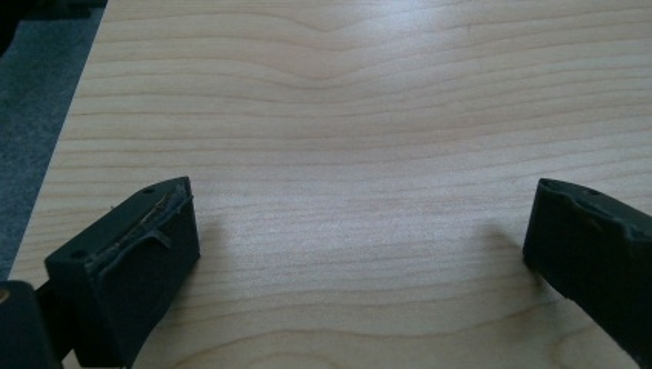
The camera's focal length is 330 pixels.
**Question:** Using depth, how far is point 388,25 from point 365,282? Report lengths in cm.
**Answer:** 10.5 centimeters

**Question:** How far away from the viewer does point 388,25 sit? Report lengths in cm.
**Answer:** 14.0 centimeters

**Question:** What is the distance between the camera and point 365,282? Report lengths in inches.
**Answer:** 3.9 inches

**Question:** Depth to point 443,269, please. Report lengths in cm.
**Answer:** 9.9 centimeters

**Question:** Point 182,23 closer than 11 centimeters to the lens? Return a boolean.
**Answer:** false

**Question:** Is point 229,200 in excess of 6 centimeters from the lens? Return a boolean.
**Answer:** true

